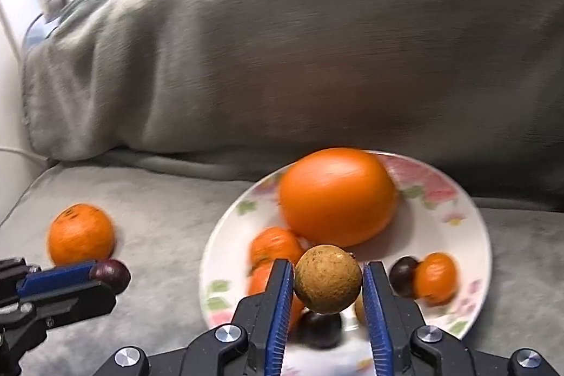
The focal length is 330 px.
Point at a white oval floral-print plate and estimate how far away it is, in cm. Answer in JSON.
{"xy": [462, 224], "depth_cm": 19.7}
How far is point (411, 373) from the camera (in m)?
0.069
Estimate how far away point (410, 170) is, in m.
0.237
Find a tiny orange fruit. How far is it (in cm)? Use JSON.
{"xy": [436, 278], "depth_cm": 16.5}
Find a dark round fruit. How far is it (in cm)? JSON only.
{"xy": [403, 272], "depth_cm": 18.5}
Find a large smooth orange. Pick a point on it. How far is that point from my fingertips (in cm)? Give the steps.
Where the fingertips would meet: at (327, 279), depth ≈ 12.9 cm
Large smooth orange: at (338, 197), depth ≈ 19.2 cm
Ahead = object depth − fingertip depth = 19.2 − 12.9 = 6.3 cm
Right of the fingertips ≈ 0.7 cm
Down from the fingertips ≈ -3.1 cm
Distance = √(ahead² + right² + down²) = √(6.3² + 0.7² + (-3.1)²) = 7.1 cm
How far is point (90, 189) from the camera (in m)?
0.355
